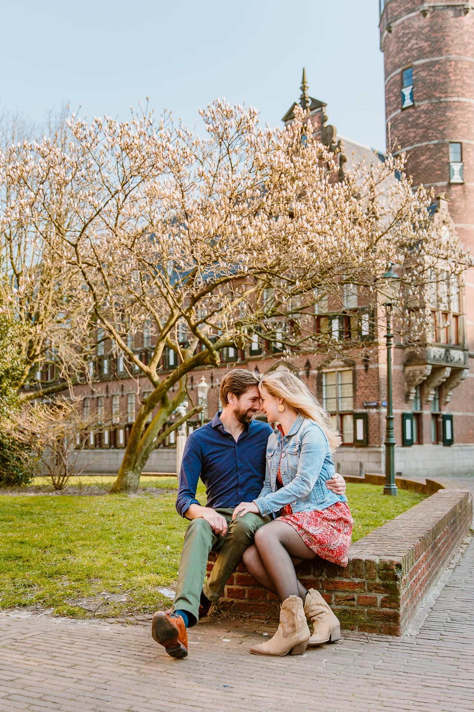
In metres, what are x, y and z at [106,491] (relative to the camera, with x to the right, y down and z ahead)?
(-2.92, 3.03, 15.54)

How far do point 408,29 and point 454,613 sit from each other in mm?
27607

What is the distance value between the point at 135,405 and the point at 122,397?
124 cm

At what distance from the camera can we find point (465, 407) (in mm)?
26626

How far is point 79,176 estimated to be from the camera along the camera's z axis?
13.6m

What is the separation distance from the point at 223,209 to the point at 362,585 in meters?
8.62

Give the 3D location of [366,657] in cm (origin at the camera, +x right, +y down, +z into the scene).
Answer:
(72, 169, 389)

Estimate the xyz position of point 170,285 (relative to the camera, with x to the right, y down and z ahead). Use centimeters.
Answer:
(-120, -127, 1254)

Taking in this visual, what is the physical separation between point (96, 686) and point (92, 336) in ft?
63.6

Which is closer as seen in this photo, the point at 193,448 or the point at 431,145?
the point at 193,448

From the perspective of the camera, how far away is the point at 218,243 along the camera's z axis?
11.9 meters

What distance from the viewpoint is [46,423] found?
1512 centimetres

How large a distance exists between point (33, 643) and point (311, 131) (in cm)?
1226

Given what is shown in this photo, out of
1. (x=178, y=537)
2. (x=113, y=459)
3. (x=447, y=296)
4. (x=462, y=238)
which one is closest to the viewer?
(x=178, y=537)

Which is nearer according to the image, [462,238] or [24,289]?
[24,289]

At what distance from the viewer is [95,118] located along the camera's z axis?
12.0m

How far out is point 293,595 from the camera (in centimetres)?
395

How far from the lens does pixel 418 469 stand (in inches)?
940

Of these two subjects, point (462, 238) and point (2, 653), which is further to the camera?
point (462, 238)

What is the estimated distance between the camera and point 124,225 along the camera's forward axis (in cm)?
1366

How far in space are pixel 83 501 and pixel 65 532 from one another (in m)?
4.25

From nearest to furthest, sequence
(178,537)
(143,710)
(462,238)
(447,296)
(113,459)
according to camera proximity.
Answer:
(143,710) → (178,537) → (447,296) → (462,238) → (113,459)

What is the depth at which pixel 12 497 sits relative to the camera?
13.3 meters
